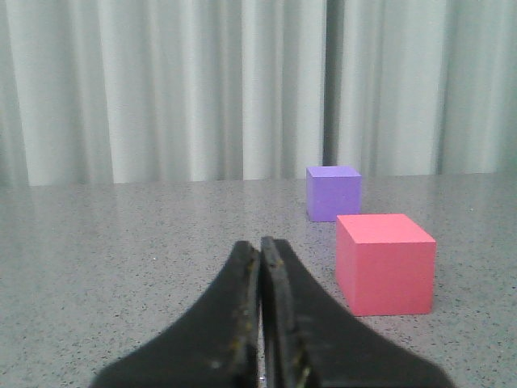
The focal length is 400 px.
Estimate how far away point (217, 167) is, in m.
0.729
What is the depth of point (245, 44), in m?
0.667
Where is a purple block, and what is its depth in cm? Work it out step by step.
Pixel: (333, 193)
Opposite edges: (306, 194), (361, 194)
Span in pixels = 361 - 306 = 55 px
Actual span ≈ 6.9 cm
Distance from the camera = focal length × actual span / span in pixels = 400 × 6.9 / 55 = 50.2 cm
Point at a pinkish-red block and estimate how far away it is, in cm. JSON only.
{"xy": [385, 262], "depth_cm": 29.5}
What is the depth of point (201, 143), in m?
0.699
